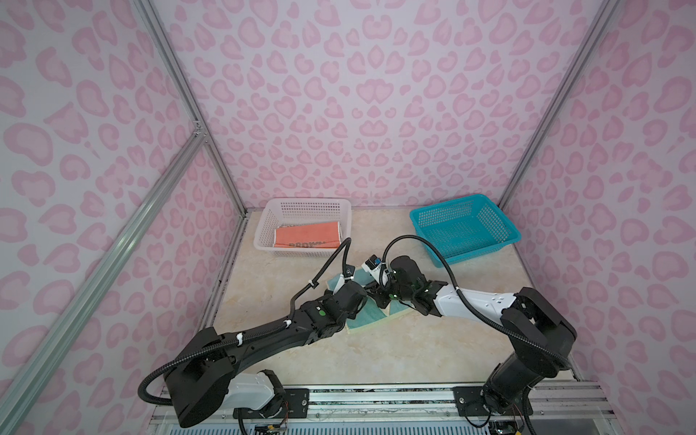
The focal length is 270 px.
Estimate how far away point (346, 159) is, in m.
1.078
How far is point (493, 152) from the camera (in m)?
1.057
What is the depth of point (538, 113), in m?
0.937
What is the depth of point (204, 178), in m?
0.988
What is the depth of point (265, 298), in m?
0.960
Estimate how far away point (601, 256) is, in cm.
77.7
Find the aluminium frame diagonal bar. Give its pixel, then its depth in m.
(197, 137), 0.908 m
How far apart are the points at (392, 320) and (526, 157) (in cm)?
80.0
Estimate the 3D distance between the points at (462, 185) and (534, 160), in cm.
27.3
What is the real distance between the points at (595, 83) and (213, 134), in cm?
122.4
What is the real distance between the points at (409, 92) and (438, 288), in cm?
63.6
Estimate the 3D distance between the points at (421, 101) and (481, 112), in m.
0.218
